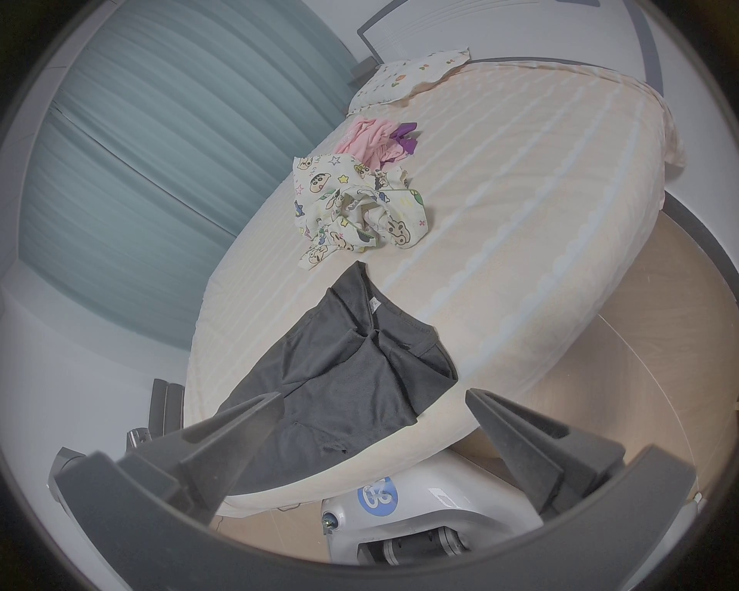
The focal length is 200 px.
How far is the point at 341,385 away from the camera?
229 mm

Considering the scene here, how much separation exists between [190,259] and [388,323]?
6.455 ft

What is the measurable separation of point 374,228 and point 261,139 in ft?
4.933

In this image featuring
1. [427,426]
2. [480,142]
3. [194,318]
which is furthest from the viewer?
[194,318]

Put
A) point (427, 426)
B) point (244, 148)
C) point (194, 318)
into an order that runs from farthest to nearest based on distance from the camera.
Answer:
point (194, 318) > point (244, 148) > point (427, 426)

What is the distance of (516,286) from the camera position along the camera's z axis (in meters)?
0.179

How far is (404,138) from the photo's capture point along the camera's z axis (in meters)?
0.411

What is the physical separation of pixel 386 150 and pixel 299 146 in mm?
1263

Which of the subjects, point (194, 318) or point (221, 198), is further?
point (194, 318)

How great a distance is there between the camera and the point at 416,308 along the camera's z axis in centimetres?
23.9

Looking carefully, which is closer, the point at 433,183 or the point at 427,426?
the point at 427,426

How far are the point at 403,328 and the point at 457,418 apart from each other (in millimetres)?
117

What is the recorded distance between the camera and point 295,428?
0.246m

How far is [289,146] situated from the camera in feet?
3.974

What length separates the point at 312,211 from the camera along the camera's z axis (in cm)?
38.0

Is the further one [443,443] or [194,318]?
[194,318]

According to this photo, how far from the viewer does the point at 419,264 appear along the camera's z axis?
0.264 metres

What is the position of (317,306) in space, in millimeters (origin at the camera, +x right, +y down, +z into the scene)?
(-89, 19, 337)

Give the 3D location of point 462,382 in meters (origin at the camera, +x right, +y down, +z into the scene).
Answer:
(0.092, 0.086, 0.177)

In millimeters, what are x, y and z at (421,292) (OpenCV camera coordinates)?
(65, -3, 244)

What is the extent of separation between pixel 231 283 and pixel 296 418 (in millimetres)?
775

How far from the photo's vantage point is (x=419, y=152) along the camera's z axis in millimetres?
386

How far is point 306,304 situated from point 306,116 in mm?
1568
